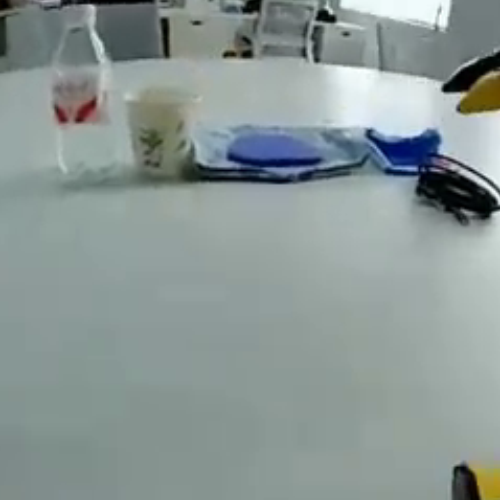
Operator: Would a ruler show the paper cup as wider than 4 centimeters? Format: JSON
Robot: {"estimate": true}
